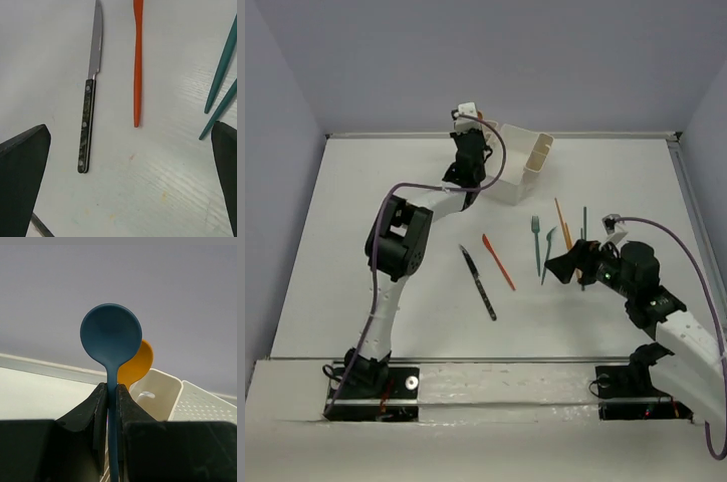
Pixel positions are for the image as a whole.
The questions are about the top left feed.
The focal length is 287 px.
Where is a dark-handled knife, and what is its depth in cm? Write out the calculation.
Position in the image: (90, 84)
Endpoints: (81, 173), (101, 4)
Size in the image = √((101 − 81)² + (173 − 4)²) = 170 px
True size ≈ 22.1 cm
Distance from the camera = focal length × true size / size in the image = 287 × 22.1 / 170 = 37.3 cm
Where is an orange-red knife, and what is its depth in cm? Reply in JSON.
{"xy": [138, 50], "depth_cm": 32.8}
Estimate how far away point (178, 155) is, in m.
0.272
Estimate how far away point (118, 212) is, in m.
0.299
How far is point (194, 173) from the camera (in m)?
0.259
